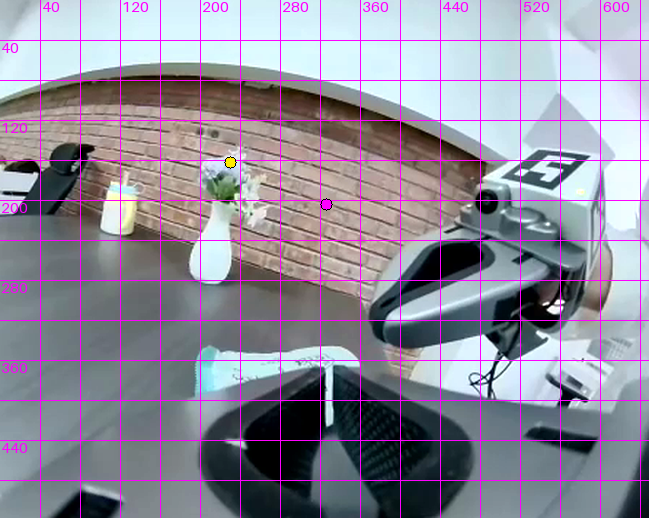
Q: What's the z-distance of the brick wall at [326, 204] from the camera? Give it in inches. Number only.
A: 30.8
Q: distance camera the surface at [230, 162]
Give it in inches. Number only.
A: 16.4
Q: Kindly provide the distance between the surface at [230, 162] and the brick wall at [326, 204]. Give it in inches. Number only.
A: 16.4
